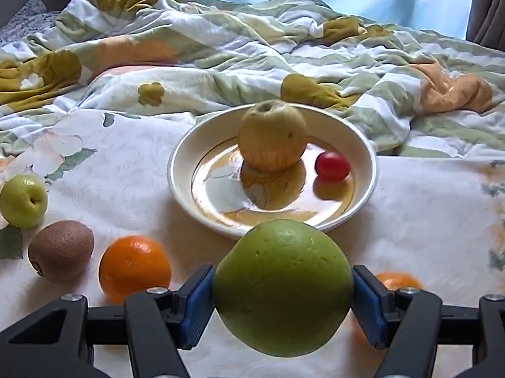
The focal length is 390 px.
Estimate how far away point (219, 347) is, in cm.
26.2
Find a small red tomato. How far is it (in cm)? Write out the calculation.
Position in the image: (331, 166)
Opposite edges: (314, 166), (350, 166)
Span in the image = 350 - 314 = 36 px
Actual span ≈ 3.4 cm
Distance = focal length · actual span / span in the image = 390 · 3.4 / 36 = 36.8 cm
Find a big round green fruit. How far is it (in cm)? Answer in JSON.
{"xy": [281, 291], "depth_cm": 11.2}
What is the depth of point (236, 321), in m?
0.118
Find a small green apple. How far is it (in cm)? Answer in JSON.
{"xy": [22, 201], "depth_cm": 31.9}
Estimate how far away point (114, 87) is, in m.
0.843
